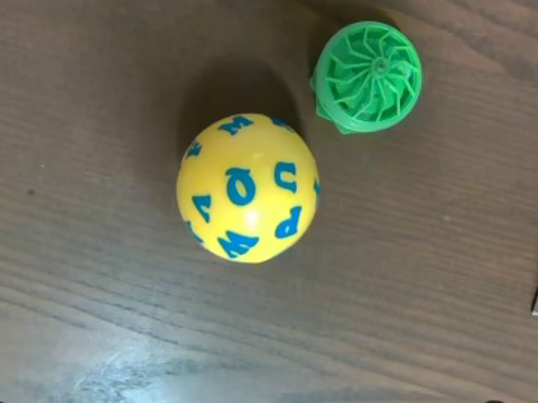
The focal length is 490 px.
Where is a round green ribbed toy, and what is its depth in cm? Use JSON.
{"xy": [367, 75], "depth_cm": 22.7}
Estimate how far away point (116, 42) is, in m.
0.25
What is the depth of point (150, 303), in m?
0.26
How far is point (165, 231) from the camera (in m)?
0.26
